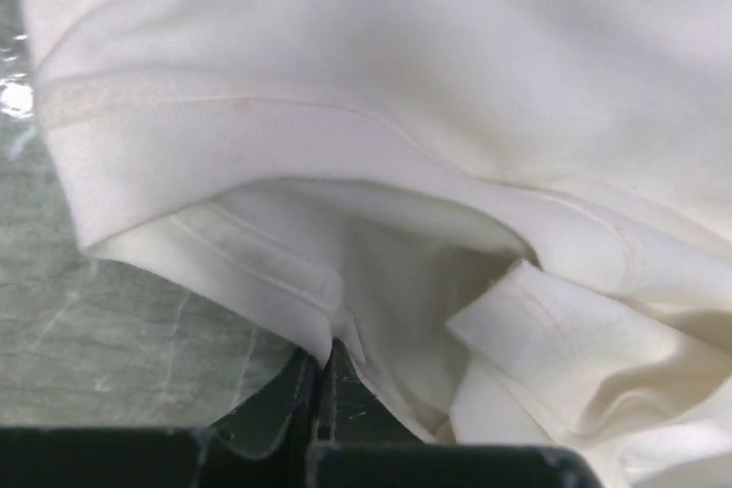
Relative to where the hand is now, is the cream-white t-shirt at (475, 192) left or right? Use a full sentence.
The cream-white t-shirt at (475, 192) is positioned to the gripper's right.
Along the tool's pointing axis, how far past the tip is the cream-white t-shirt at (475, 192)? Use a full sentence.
The along-axis distance from the fingertips to the cream-white t-shirt at (475, 192) works out to 2 cm.
